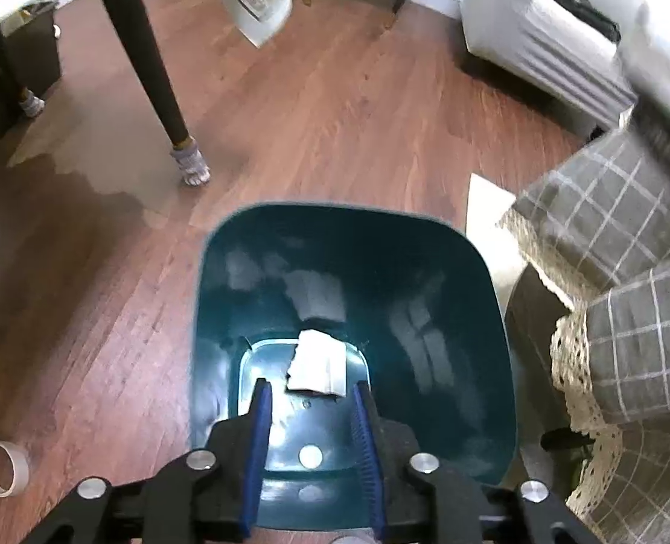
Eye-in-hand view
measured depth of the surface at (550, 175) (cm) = 34.8
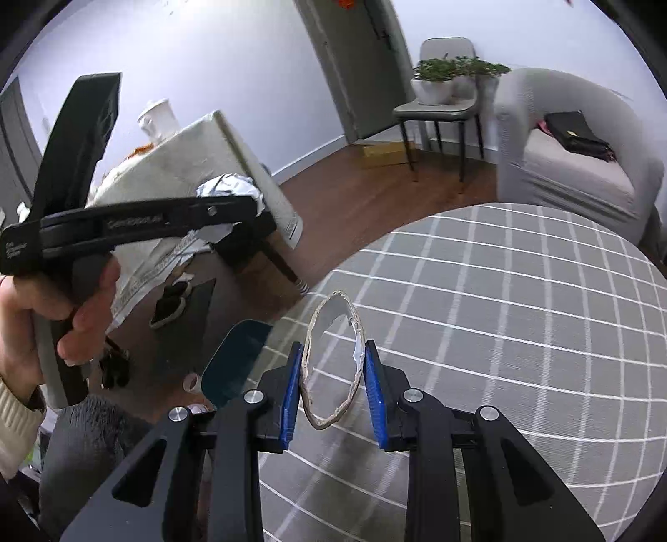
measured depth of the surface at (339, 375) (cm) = 17.8
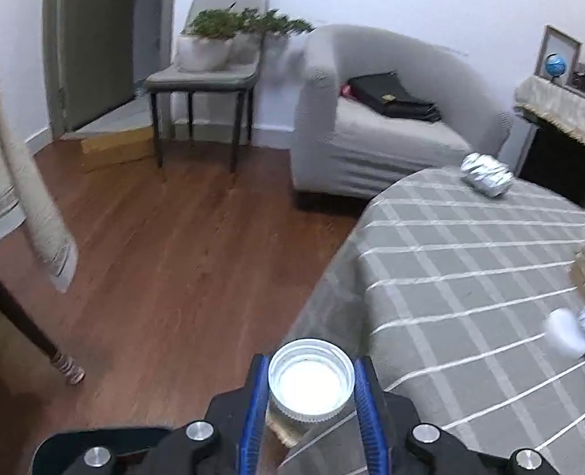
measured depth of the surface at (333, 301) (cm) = 27.7
